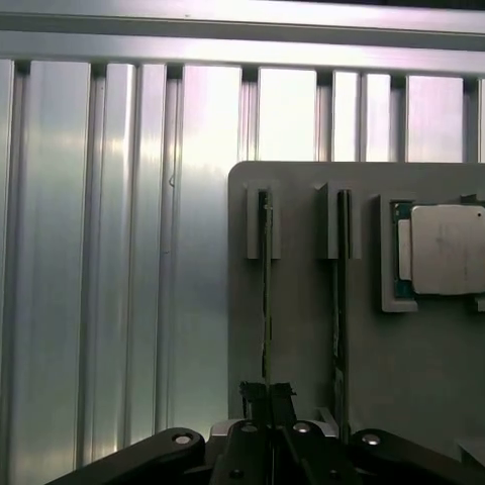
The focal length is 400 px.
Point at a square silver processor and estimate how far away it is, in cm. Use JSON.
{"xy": [449, 234], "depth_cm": 18.8}
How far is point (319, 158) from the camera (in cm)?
21.1
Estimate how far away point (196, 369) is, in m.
0.20
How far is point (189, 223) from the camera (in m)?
0.20
